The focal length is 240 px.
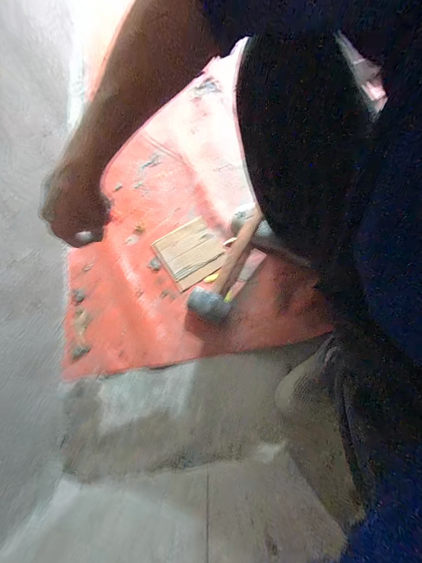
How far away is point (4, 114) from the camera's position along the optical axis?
0.45m

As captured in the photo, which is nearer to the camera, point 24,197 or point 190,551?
point 190,551

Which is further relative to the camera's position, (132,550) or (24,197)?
(24,197)

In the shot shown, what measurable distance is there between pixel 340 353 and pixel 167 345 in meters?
0.39

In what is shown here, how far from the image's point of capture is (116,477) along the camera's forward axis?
0.49 meters

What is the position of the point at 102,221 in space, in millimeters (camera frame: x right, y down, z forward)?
(-148, -82, 326)

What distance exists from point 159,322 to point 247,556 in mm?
414

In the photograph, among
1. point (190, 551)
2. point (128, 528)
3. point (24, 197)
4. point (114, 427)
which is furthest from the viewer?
point (114, 427)

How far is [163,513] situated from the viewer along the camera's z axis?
36.6cm

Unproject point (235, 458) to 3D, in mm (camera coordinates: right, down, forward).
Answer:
(52, 367, 497)

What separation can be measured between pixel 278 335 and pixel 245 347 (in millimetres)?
84

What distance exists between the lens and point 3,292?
1.345ft

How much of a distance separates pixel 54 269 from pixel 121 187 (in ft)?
0.93

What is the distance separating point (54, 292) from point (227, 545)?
55.3cm

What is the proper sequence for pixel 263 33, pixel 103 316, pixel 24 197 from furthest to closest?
1. pixel 103 316
2. pixel 24 197
3. pixel 263 33

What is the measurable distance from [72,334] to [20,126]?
0.45 m

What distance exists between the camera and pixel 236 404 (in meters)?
0.55

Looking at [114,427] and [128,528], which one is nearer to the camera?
[128,528]

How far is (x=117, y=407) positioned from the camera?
1.752 feet

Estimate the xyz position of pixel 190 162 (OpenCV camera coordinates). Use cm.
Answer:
(-5.9, -34.0, 68.9)

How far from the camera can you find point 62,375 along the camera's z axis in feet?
1.74

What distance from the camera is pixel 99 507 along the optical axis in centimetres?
43.2

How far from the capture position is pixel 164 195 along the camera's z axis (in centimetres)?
67.4
